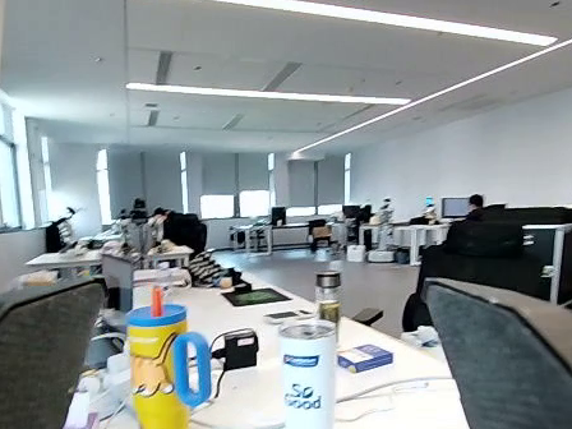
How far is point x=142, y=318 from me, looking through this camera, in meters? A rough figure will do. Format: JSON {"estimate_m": 0.48}
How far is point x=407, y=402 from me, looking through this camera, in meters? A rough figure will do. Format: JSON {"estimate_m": 0.63}
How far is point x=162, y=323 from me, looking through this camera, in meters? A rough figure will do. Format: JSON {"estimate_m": 0.48}
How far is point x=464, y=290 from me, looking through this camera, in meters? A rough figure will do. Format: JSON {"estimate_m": 0.08}
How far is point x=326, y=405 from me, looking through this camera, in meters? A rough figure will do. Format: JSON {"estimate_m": 0.50}
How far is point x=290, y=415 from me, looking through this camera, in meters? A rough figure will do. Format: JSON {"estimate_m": 0.51}
